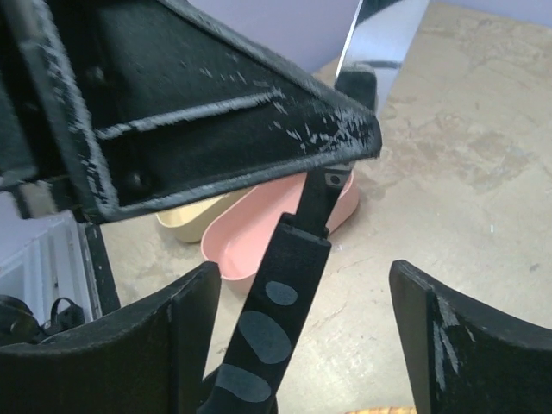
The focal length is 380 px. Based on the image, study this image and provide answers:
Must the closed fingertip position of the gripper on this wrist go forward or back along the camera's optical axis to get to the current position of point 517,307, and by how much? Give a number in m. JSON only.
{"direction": "forward", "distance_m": 0.151}

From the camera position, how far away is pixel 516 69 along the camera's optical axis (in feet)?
1.567

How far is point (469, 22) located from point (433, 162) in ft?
1.042

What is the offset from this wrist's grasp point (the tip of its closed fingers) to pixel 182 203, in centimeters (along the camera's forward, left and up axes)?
(-3.8, 3.8, 2.9)

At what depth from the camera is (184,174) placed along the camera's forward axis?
0.110m

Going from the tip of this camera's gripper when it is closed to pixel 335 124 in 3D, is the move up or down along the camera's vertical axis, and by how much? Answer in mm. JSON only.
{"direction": "up", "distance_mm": 52}

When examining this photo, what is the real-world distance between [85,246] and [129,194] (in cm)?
53.7

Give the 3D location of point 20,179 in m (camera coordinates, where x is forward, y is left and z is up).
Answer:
(0.099, 0.063, 0.007)

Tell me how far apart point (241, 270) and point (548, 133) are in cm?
38.2

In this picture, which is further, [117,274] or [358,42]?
[117,274]

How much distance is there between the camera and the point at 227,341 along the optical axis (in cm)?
38.8

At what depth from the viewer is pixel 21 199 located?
99 mm

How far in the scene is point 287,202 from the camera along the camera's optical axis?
0.477m

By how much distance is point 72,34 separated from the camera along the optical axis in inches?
3.88

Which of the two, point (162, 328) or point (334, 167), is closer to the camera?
point (162, 328)

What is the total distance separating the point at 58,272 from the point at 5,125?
535 millimetres

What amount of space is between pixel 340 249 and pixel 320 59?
40.8 cm

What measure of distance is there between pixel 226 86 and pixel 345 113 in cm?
3.4

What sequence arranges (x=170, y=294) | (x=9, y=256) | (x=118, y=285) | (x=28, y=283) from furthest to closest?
(x=9, y=256), (x=28, y=283), (x=118, y=285), (x=170, y=294)

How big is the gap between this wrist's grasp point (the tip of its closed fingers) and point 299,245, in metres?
0.029

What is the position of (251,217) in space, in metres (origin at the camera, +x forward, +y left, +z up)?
(0.476, 0.030, -0.014)

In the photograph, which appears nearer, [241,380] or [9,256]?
[241,380]

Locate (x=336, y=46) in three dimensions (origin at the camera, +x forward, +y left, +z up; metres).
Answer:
(0.671, -0.111, 0.290)

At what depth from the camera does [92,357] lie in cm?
6.4

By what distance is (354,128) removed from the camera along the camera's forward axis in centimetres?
10.8

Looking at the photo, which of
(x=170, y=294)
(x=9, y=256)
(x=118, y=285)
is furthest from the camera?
(x=9, y=256)

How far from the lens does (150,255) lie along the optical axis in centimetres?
51.3
